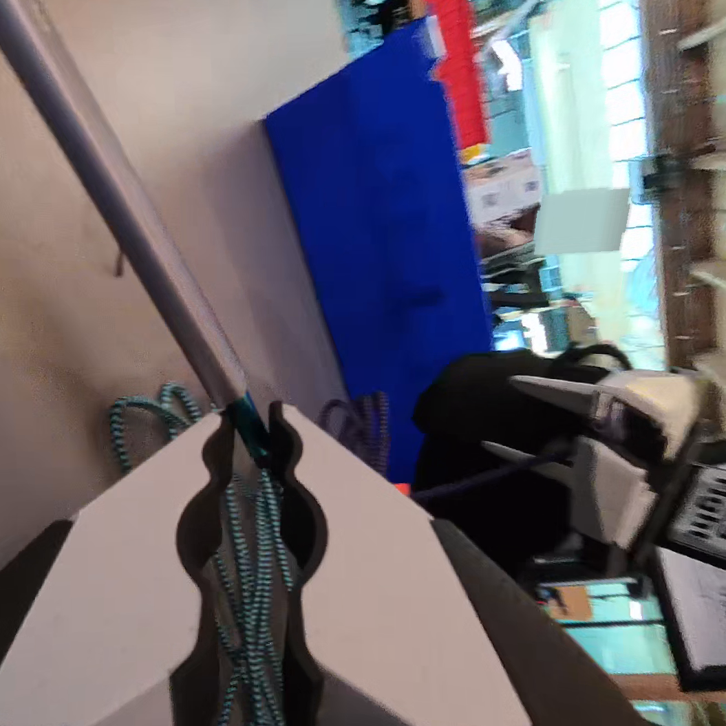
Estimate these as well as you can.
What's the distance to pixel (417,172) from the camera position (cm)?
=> 35.5
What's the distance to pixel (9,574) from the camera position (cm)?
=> 7.0
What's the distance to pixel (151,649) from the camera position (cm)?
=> 6.2
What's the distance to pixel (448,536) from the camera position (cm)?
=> 9.2
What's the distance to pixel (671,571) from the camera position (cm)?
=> 62.8
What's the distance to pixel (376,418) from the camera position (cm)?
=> 28.9
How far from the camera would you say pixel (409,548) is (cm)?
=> 8.8
